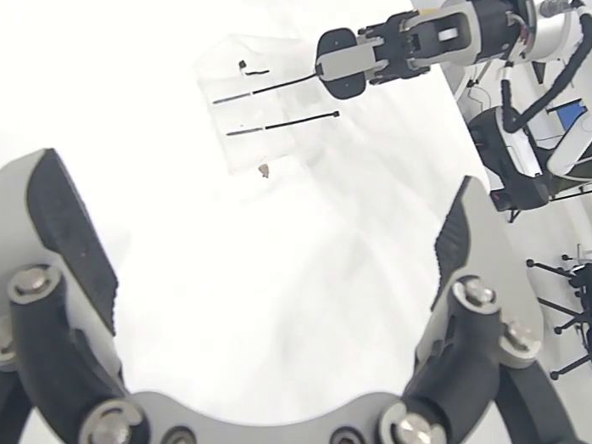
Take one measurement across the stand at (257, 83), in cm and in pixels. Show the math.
Actual span ≈ 11.5 cm
Edges: (229, 36), (295, 149)
Span in pixels = √((295 − 229)² + (149 − 36)²) = 131 px
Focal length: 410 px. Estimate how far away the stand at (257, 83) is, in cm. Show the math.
Distance from the camera = focal length × actual span / span in pixels = 410 × 11.5 / 131 = 36.0 cm
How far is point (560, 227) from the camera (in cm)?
370.5
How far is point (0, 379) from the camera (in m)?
0.079
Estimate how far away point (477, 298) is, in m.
0.082
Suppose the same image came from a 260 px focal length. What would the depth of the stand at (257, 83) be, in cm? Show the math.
Distance from the camera = focal length × actual span / span in pixels = 260 × 11.5 / 131 = 22.8 cm
